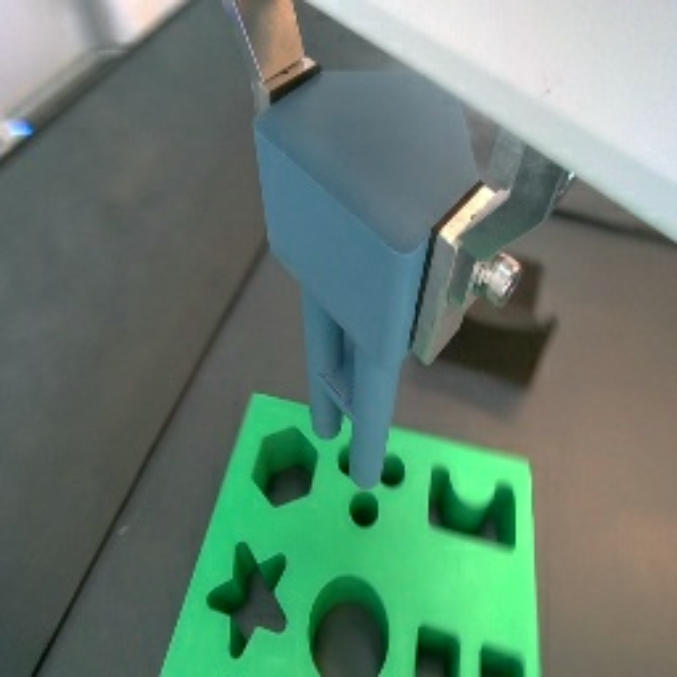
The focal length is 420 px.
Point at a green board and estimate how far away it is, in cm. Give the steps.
Location: (440, 554)
Endpoints: (207, 535), (532, 535)
Size in pixels = 532 - 207 = 325 px
True size ≈ 23.4 cm
Distance from the camera = focal length · true size / size in pixels = 420 · 23.4 / 325 = 30.2 cm
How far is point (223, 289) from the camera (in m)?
0.471
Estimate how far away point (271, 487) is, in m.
0.367
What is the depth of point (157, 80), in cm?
45.5
